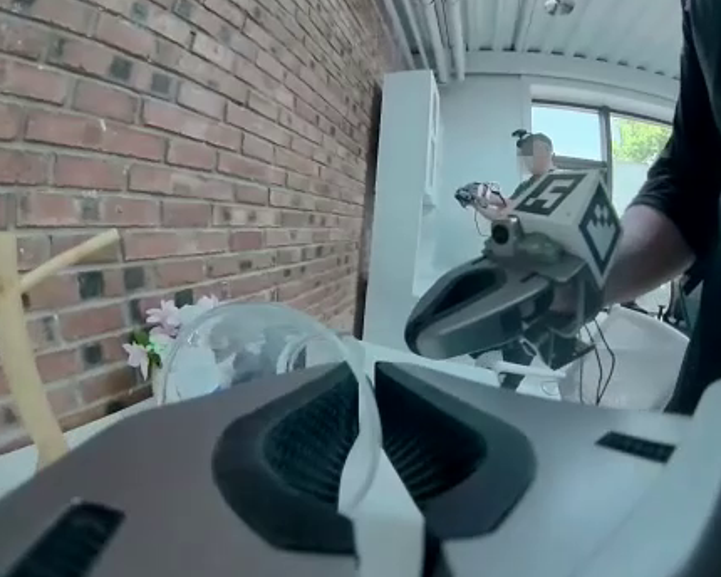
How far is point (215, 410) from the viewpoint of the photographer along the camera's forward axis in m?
0.074

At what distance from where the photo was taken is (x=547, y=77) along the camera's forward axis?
5.416 feet

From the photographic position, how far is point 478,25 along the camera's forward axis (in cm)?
140.1

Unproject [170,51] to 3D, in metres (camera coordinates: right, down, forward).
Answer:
(-0.363, -0.421, 0.275)

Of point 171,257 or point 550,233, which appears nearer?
point 550,233

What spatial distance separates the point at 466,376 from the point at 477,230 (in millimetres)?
1961

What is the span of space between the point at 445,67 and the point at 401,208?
1.688m

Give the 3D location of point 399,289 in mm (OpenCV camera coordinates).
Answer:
(200, 7, 1283)

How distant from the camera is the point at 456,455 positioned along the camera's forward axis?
0.072 m

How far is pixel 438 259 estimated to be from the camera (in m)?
2.376

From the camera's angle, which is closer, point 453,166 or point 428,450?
point 428,450

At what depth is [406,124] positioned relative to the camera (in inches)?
42.88

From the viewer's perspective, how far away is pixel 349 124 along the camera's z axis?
0.972 m

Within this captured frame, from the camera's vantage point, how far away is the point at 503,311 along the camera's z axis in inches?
6.13

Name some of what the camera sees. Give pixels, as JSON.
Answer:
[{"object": "tree", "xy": [5, 322]}, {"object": "cup", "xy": [230, 344]}]

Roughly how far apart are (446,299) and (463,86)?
9.299ft

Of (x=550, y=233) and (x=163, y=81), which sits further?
(x=163, y=81)

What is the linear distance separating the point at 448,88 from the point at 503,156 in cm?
91.4
